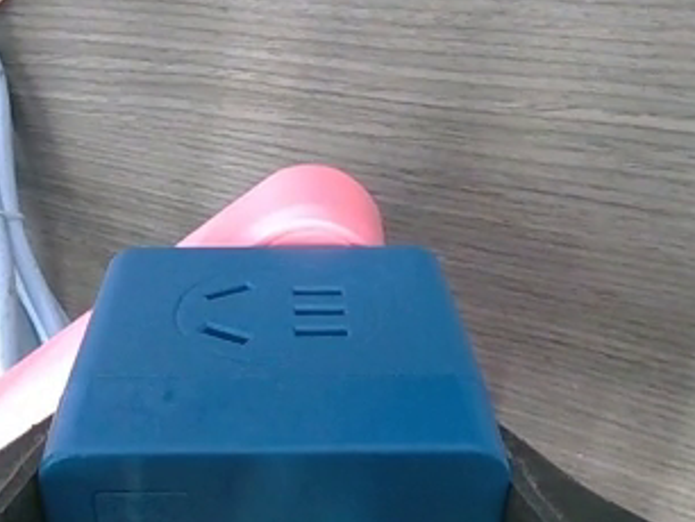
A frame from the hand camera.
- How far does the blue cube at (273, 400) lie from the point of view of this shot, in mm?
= 113
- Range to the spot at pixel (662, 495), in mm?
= 213
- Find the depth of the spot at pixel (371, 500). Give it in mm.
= 108
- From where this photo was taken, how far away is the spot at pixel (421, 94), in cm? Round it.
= 24
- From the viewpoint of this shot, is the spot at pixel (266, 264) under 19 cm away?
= Yes
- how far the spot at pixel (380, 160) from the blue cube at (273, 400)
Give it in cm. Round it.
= 15
